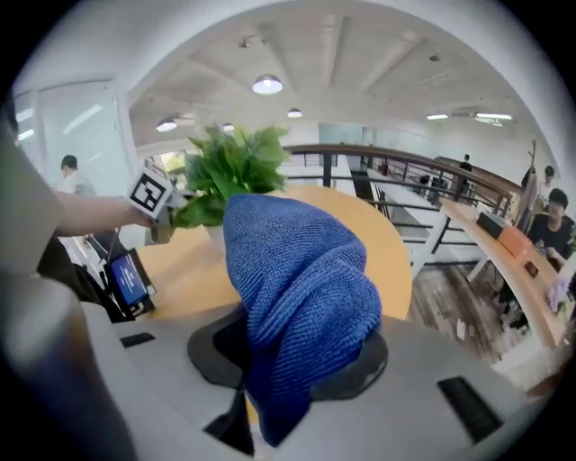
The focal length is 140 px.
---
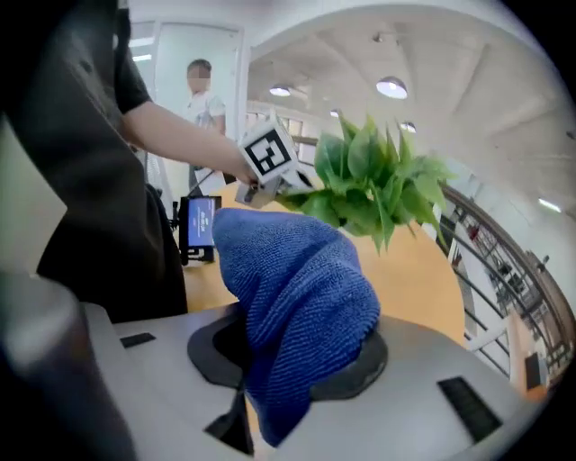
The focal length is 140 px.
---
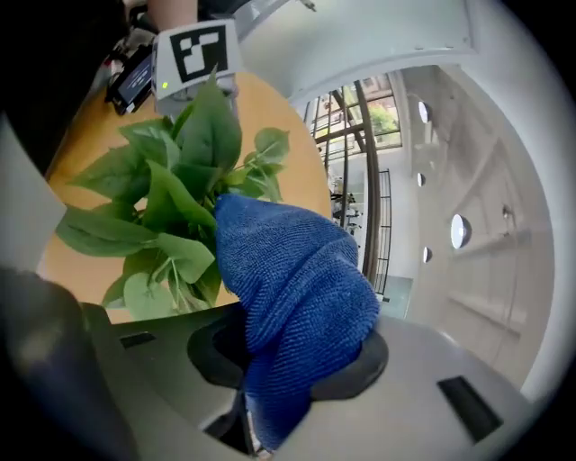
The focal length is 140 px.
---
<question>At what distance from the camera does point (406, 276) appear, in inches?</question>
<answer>142.0 inches</answer>
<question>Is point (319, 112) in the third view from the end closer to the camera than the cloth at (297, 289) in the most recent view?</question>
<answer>no</answer>
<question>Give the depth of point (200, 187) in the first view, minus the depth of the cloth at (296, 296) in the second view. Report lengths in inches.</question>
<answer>5.6 inches</answer>
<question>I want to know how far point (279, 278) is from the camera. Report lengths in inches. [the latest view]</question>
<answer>2.7 inches</answer>
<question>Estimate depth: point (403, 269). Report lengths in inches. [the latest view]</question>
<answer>146.3 inches</answer>
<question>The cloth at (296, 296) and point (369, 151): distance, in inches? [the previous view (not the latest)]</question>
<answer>7.1 inches</answer>
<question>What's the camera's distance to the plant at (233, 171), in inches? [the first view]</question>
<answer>7.5 inches</answer>
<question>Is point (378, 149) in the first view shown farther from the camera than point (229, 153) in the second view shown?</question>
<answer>yes</answer>
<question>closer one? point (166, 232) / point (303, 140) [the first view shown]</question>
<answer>point (166, 232)</answer>
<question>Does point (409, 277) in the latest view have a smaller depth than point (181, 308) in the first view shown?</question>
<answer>no</answer>
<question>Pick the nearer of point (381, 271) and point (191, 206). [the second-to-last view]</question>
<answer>point (191, 206)</answer>
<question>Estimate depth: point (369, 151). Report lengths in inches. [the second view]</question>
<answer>5.5 inches</answer>
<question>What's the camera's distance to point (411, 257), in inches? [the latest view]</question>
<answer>141.1 inches</answer>
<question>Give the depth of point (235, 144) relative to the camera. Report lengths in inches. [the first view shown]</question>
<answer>7.0 inches</answer>
